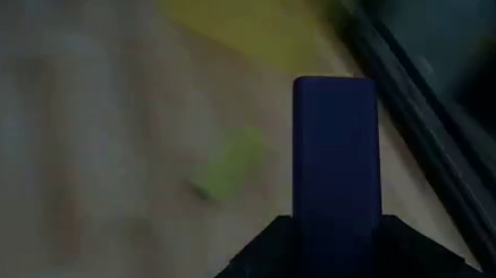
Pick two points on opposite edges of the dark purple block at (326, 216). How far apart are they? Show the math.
True span ≈ 2.3 cm
Opposite edges: (294, 216), (379, 216)
Span in the image = 379 - 294 = 85 px
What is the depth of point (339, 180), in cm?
10.0
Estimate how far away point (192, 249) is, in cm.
26.7
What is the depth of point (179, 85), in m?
0.34
